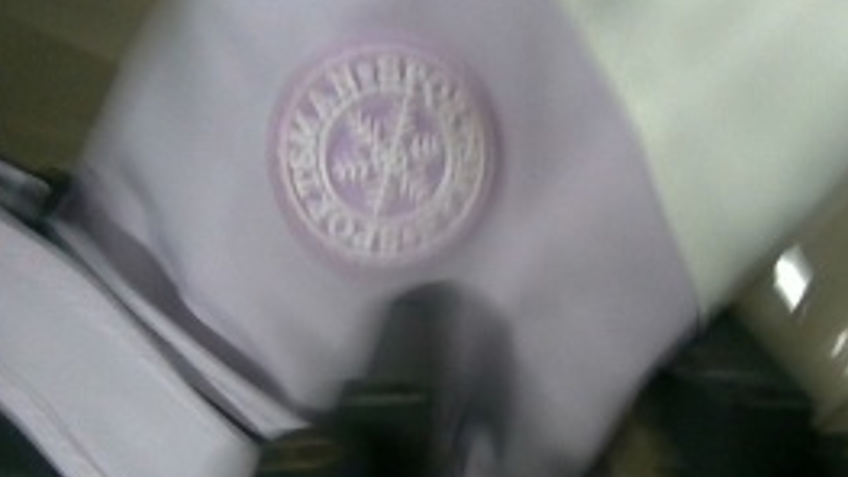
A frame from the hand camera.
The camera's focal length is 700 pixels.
[request] What gripper opening do I need for the round pale-purple badge (centimetres)? A rough figure will do. Number only.
[reply] 3
[request] Let me know the depth of the round pale-purple badge. Answer in centimetres. A rough figure will do. Number only.
[reply] 8
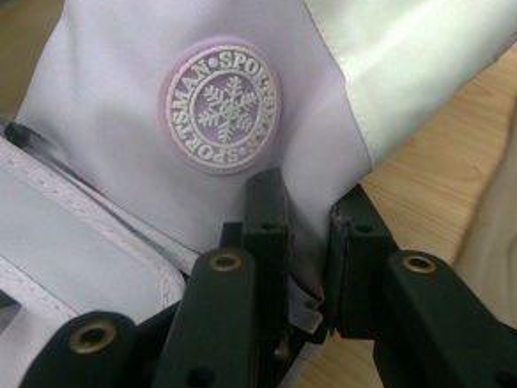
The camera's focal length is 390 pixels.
[request] Let me know the depth of the round pale-purple badge. Answer in centimetres. A rough figure will do. Number only.
[reply] 8
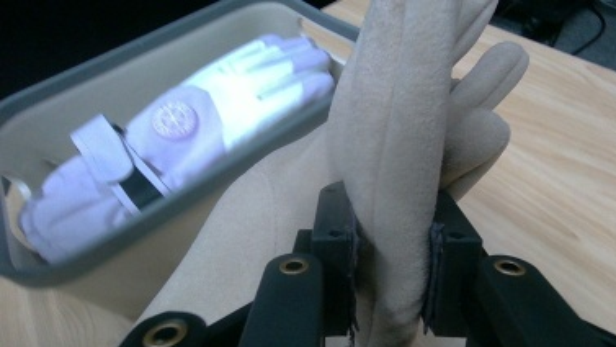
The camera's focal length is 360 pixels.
[request] Let me know the depth of the tan glove. Answer in centimetres. A rough figure will do. Number only.
[reply] 8
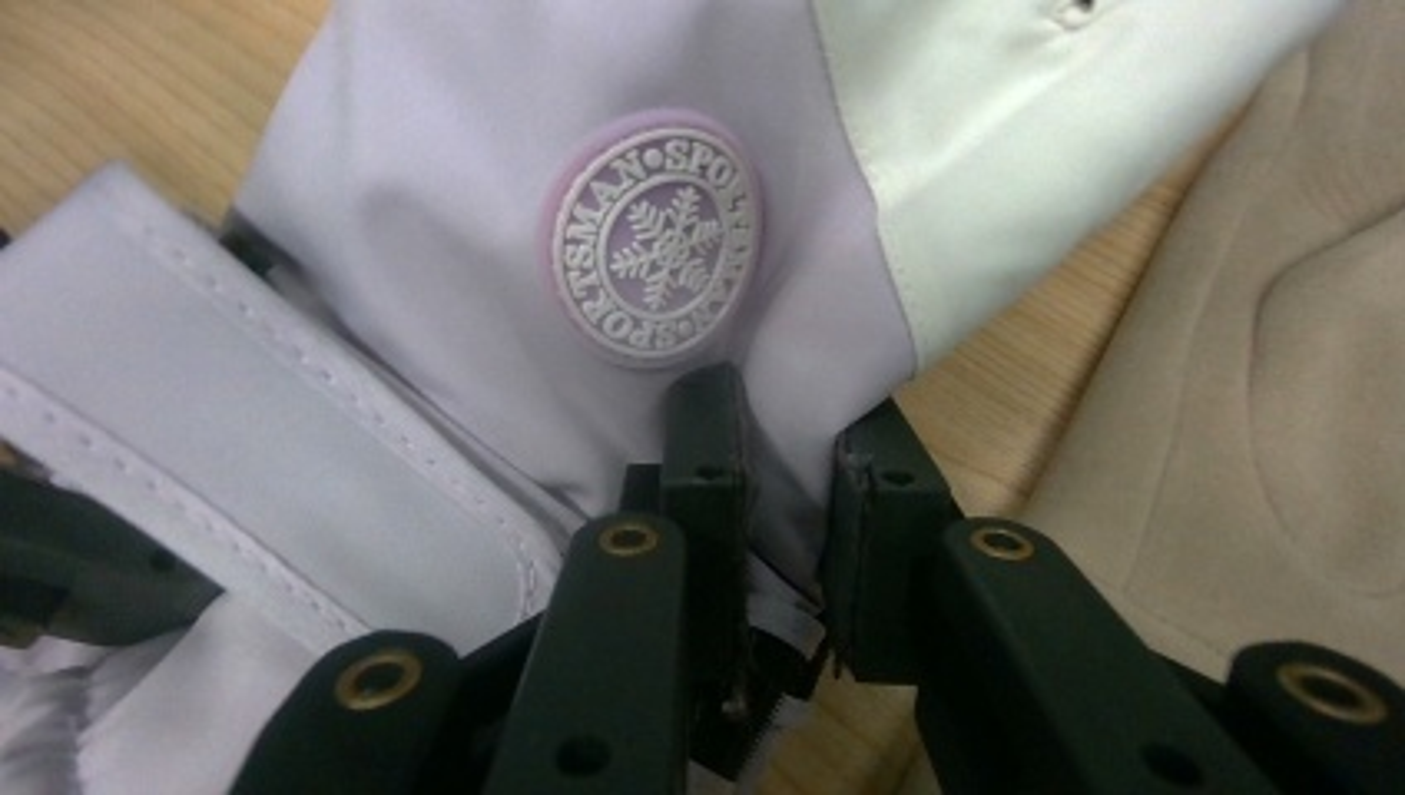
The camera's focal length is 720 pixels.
[request] Let me know the depth of the round pale-purple badge. Answer in centimetres. A rough figure will do. Number only.
[reply] 9
